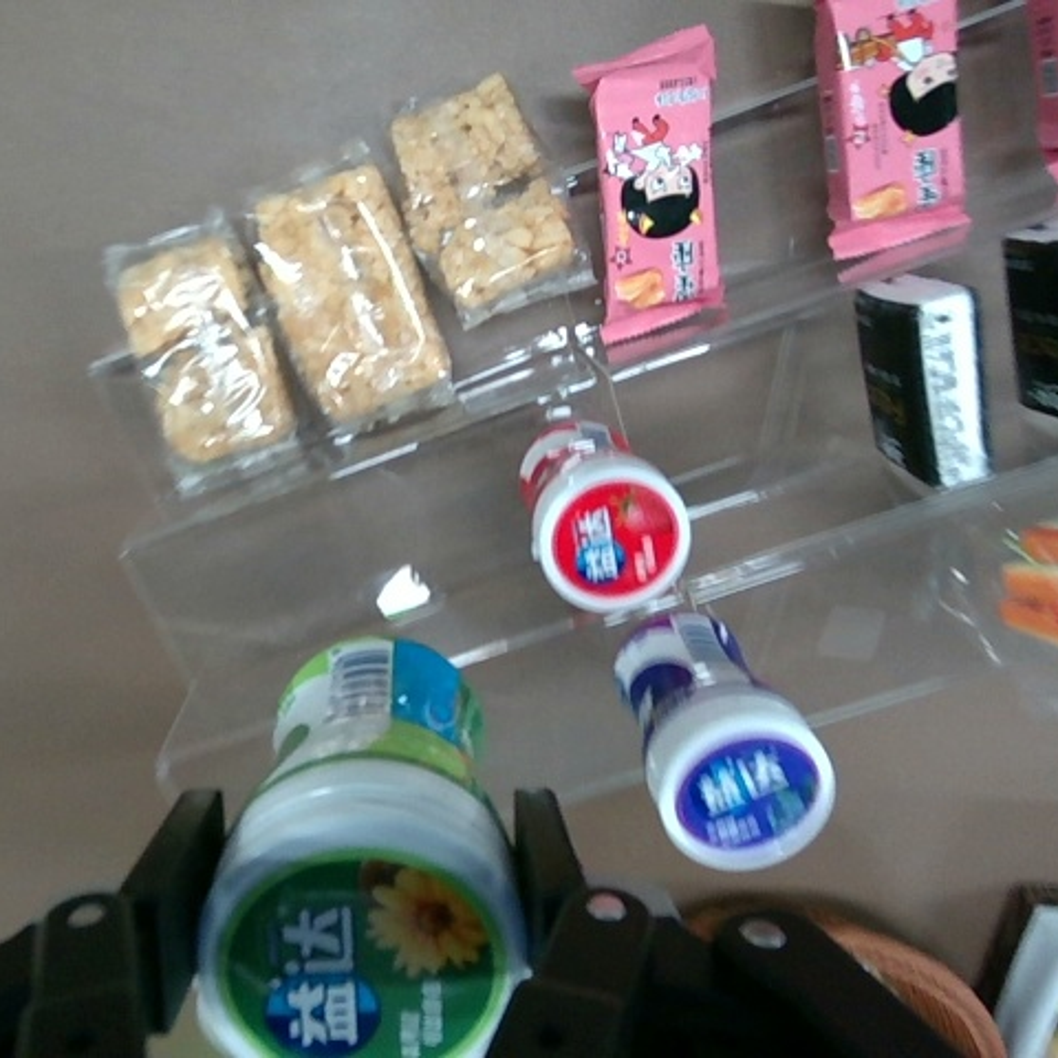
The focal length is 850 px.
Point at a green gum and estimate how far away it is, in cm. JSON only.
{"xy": [358, 895], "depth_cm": 13.2}
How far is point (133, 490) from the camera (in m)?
0.475
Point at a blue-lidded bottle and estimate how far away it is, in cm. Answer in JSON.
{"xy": [724, 739], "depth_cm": 25.8}
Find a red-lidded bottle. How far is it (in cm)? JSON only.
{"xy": [602, 514], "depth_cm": 30.0}
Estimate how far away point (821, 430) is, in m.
0.465
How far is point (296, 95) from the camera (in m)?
0.412
